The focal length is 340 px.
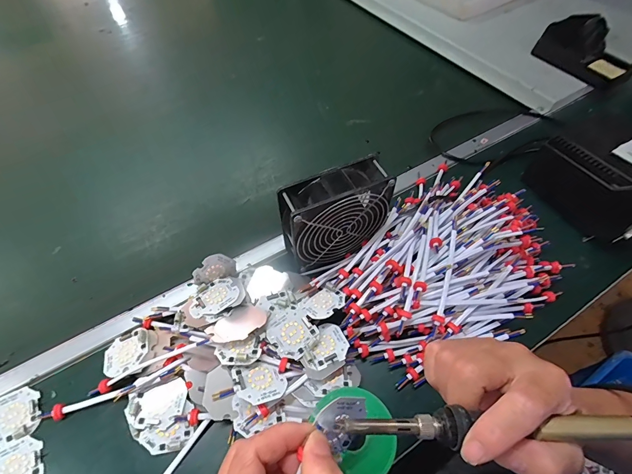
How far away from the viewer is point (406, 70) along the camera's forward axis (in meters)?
0.731

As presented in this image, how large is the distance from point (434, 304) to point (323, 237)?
13.9 centimetres

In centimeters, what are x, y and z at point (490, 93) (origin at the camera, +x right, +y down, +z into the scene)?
(32.2, -26.5, 62.8)

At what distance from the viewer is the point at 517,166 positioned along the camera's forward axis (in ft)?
1.652

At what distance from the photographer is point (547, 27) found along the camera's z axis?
61.8cm

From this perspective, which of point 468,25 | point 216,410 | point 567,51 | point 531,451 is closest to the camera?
point 531,451

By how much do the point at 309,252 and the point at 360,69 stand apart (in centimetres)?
65.8

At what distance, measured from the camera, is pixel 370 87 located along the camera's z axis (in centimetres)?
83.1

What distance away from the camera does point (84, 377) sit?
0.352 metres

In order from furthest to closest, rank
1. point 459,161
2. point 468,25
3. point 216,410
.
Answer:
point 468,25, point 459,161, point 216,410

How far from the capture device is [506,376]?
21.0 cm

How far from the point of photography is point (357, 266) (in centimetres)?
39.7

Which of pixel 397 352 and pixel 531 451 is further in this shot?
pixel 397 352

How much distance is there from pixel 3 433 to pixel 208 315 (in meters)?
0.214

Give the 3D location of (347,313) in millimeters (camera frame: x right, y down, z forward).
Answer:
(34, 83, 366)

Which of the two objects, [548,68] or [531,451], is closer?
[531,451]

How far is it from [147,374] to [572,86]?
809 mm

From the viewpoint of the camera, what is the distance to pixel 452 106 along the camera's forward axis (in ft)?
2.199

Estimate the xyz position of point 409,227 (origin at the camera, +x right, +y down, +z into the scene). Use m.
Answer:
(0.112, -0.012, 0.410)

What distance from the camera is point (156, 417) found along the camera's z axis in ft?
1.059

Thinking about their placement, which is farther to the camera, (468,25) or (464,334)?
(468,25)

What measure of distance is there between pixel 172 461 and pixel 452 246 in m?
0.352

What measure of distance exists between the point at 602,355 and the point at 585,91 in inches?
34.35
